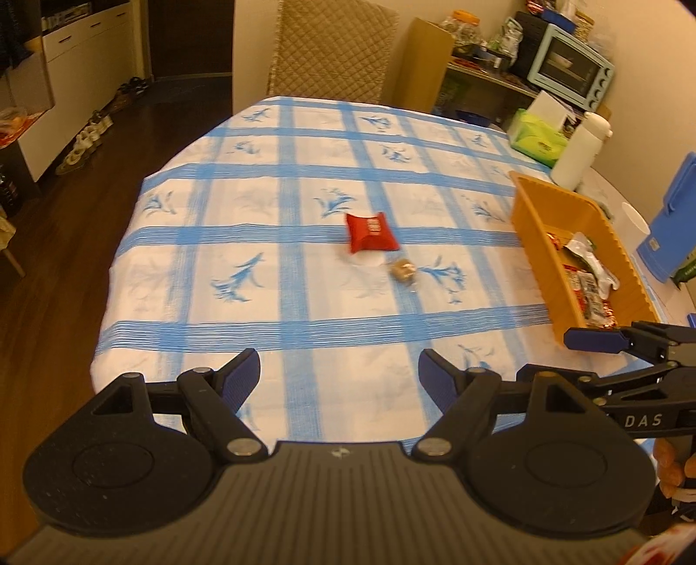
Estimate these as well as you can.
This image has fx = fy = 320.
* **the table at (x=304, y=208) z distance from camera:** 38.1 cm.
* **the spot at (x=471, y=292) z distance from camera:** 34.2 cm.
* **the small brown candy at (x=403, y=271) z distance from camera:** 33.0 cm.
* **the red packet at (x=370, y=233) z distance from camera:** 33.5 cm.
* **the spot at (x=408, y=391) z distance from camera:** 26.4 cm.
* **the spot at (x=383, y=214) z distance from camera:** 36.9 cm.
